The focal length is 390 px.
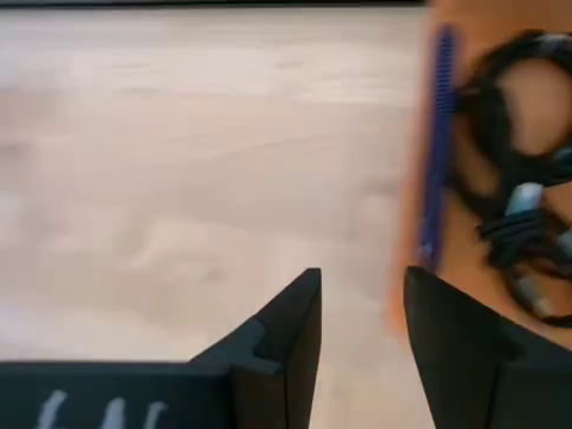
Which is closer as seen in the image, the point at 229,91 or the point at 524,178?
the point at 524,178

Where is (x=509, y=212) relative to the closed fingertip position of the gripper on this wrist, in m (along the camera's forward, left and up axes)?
(0.095, -0.103, 0.020)

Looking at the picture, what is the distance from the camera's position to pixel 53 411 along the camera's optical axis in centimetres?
3.8

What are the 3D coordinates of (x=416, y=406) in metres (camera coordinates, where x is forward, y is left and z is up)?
(0.252, -0.088, -0.130)

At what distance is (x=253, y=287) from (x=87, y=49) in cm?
22.9

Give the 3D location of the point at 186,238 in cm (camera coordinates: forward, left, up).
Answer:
(30.4, 7.5, -1.9)

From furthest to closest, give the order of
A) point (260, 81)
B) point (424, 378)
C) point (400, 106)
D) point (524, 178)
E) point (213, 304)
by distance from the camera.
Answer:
1. point (213, 304)
2. point (260, 81)
3. point (400, 106)
4. point (524, 178)
5. point (424, 378)

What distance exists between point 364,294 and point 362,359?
46 mm

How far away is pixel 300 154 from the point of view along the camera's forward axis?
0.867 ft

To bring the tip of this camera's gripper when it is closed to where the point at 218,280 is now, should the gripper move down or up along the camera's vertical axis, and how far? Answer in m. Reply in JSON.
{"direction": "down", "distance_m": 0.031}

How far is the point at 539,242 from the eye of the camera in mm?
199

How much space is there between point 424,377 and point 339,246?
0.176m

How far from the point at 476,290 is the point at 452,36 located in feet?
0.508

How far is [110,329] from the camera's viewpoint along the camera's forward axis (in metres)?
0.339

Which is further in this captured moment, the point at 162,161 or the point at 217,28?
the point at 162,161

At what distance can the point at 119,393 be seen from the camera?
37 millimetres

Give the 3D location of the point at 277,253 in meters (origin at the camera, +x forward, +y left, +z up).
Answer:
(0.278, 0.006, -0.028)

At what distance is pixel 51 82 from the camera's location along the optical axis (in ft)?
1.097

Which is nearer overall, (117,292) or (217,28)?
(217,28)

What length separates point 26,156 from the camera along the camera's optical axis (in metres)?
0.352

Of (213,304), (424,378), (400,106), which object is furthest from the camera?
(213,304)

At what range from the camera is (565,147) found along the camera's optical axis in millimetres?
198

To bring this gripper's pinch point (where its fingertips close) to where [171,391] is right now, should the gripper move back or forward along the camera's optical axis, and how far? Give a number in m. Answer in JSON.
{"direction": "back", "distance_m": 0.071}

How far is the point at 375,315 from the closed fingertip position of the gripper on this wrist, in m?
0.162

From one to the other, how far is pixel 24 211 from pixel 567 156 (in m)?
0.418

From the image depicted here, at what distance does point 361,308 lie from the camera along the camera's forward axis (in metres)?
0.259

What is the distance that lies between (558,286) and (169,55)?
0.995 feet
